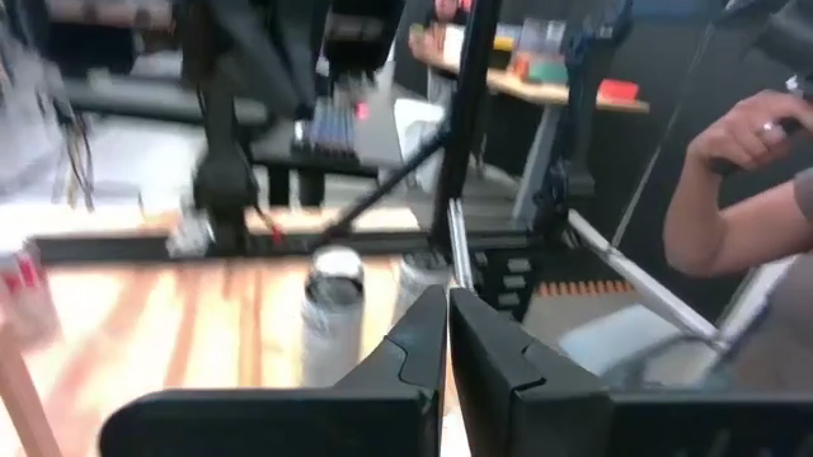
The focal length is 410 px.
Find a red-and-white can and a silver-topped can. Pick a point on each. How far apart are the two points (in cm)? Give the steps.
Red-and-white can: pixel (27, 300), depth: about 43.8 cm
Silver-topped can: pixel (334, 283), depth: about 37.8 cm
Difference in the image plane: about 34.4 cm
Depth difference = 43.8 - 37.8 = 6.0 cm
Distance = sqrt(difference in the image plane^2 + depth difference^2) = sqrt(34.4^2 + 6.0^2) = 34.9 cm
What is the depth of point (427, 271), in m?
0.427
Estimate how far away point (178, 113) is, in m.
0.879
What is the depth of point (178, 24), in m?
0.191
